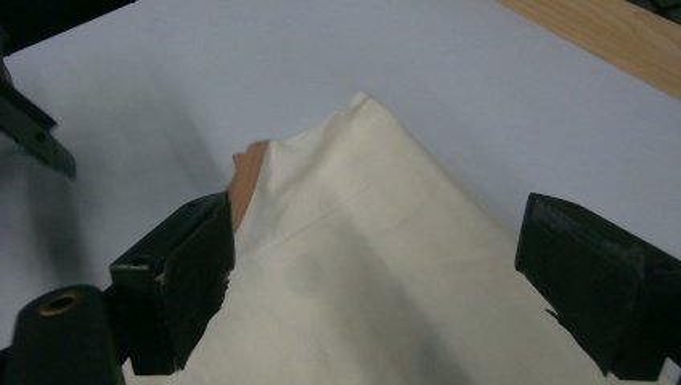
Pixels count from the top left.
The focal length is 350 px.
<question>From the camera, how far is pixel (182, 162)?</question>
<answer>237 mm</answer>
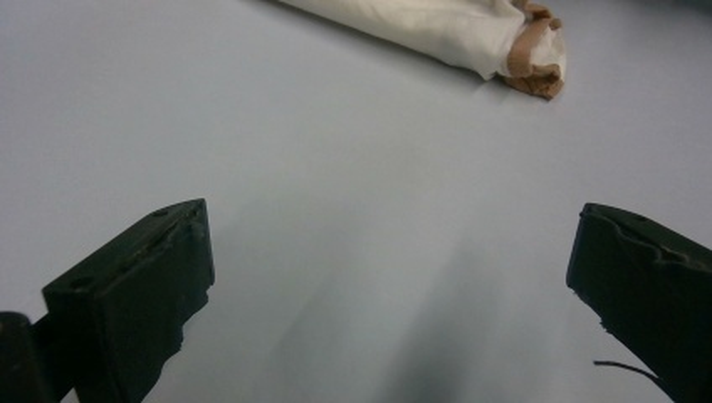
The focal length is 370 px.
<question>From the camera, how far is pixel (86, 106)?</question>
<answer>180 mm</answer>
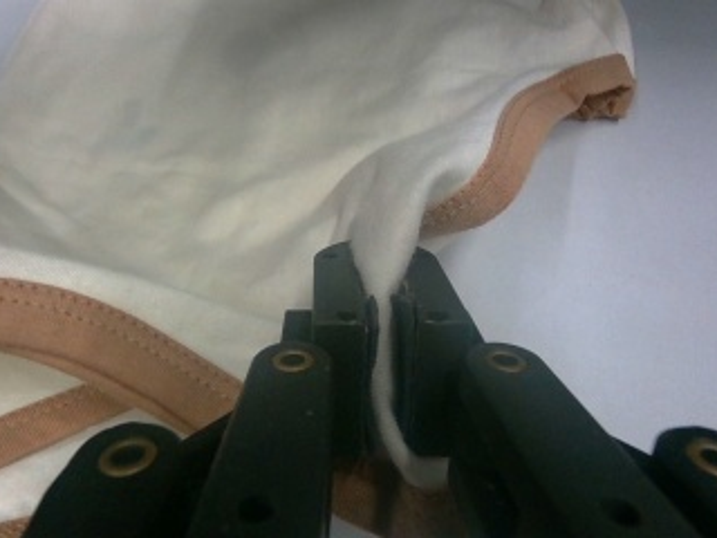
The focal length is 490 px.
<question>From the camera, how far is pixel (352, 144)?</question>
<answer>163 mm</answer>
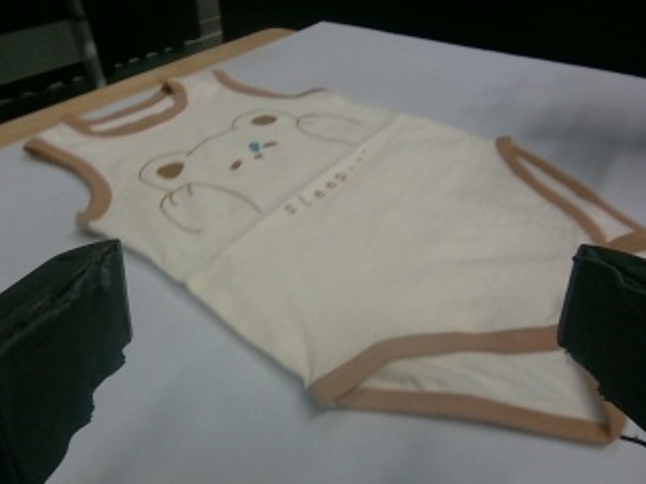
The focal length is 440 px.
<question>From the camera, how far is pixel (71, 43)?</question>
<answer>1695 mm</answer>
